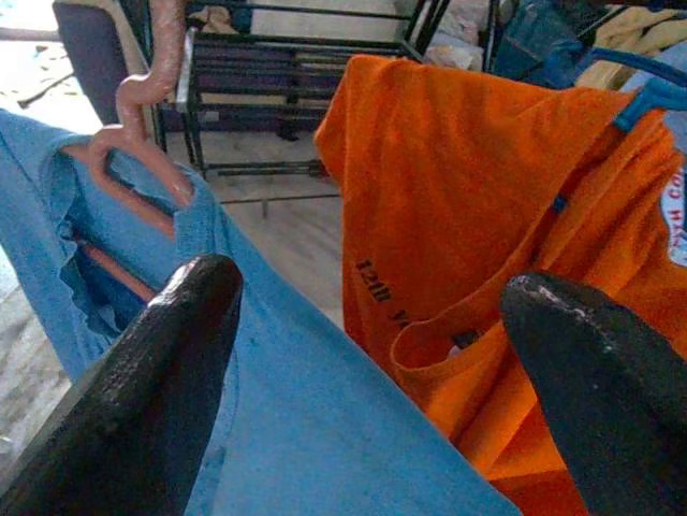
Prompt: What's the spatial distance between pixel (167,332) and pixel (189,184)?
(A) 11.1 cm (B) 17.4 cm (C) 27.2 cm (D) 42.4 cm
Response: (A)

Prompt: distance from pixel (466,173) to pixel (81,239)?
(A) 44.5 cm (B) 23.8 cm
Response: (B)

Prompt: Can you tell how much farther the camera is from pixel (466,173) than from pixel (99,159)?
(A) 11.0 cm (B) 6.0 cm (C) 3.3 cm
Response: (A)

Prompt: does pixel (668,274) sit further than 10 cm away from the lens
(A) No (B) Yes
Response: (B)

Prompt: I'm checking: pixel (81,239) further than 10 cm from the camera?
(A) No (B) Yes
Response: (B)

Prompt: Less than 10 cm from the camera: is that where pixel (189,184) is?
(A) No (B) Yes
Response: (A)

